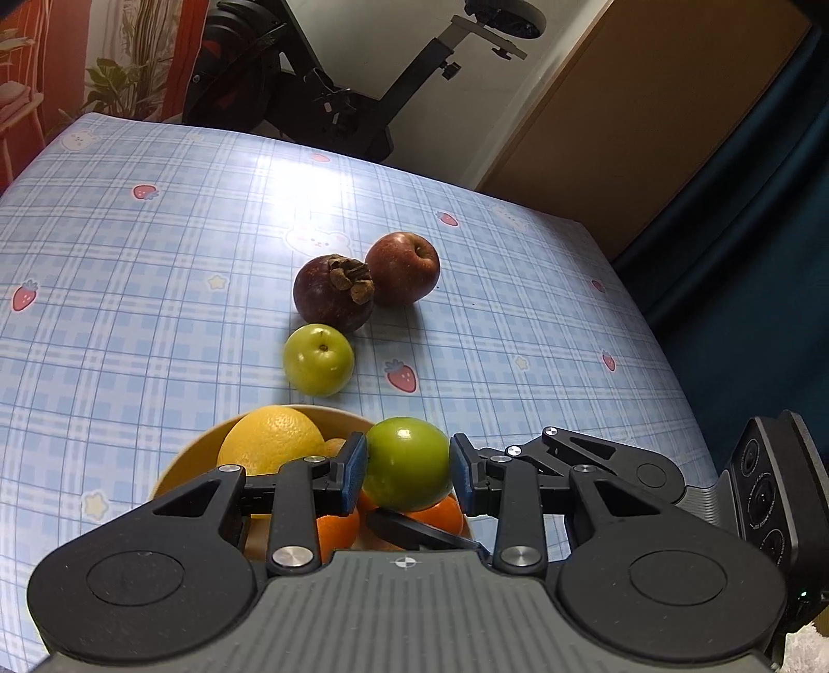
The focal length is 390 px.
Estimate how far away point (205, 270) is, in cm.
27.8
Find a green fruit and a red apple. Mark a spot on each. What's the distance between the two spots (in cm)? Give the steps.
Green fruit: pixel (407, 475), depth ≈ 14.2 cm
Red apple: pixel (404, 265), depth ≈ 29.6 cm
Offset in the image plane ≈ 11.4 cm
Depth offset = 29.6 - 14.2 = 15.4 cm
Total distance = √(offset in the image plane² + depth offset²) = √(11.4² + 15.4²) = 19.2 cm
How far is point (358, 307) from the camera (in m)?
0.27
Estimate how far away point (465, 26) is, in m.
0.67
